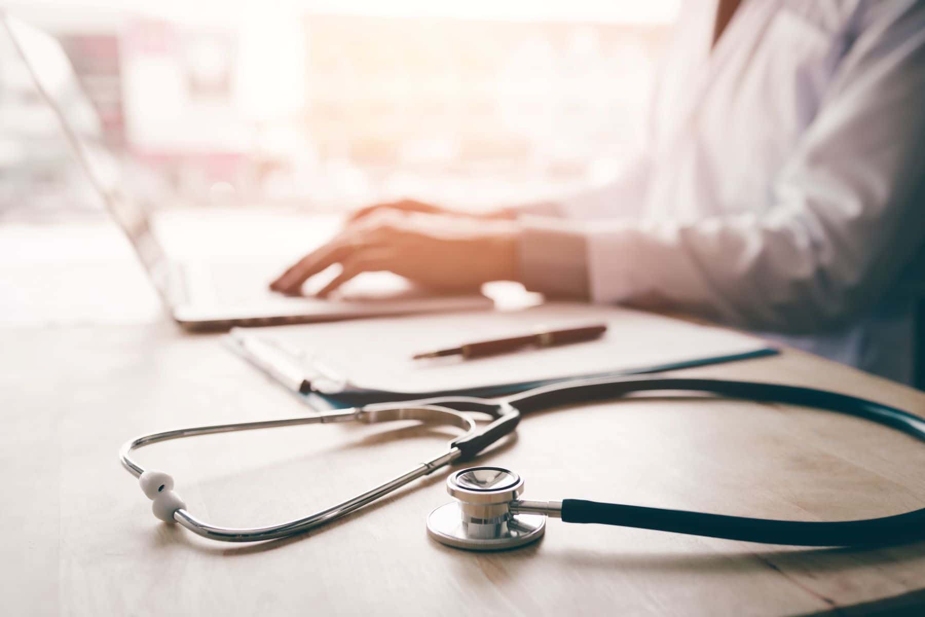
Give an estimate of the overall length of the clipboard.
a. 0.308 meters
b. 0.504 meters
a

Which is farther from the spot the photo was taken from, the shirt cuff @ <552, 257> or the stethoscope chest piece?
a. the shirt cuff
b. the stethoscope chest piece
a

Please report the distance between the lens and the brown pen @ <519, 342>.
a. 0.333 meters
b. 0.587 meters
b

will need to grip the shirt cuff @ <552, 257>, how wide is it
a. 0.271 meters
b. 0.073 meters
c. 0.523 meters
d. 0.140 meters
b

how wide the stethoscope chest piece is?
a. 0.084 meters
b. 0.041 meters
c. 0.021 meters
b

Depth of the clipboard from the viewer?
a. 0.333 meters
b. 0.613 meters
b

